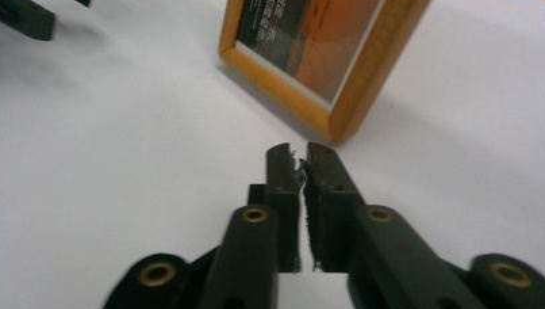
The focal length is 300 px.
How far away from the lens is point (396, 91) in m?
0.208

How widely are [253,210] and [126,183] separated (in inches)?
5.22

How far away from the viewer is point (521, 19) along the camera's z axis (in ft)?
0.837

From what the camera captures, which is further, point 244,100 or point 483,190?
point 244,100

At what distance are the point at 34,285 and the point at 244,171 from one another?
0.383 ft

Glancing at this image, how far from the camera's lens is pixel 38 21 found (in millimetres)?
192

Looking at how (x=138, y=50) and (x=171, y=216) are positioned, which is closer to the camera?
(x=171, y=216)

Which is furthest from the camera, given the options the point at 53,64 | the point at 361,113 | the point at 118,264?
the point at 53,64

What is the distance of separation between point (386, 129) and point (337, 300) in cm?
10.8

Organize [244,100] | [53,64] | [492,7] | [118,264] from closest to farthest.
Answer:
[118,264] < [244,100] < [53,64] < [492,7]

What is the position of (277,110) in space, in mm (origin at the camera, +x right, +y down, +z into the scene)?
(4, -31, 205)

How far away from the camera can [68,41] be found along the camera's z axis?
0.852ft

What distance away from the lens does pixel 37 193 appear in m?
0.173

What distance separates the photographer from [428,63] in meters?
0.225

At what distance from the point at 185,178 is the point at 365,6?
13.5cm

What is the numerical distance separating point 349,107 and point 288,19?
0.228 feet

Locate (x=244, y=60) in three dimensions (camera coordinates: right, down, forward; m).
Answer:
(-0.020, -0.068, 0.212)

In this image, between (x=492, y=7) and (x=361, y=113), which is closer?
(x=361, y=113)

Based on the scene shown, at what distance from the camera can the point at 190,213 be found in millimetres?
162

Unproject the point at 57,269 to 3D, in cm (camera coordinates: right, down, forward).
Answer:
(-10.7, 5.7, 14.7)

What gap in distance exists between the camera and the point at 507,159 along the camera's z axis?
0.560 feet

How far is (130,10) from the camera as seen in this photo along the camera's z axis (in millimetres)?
288
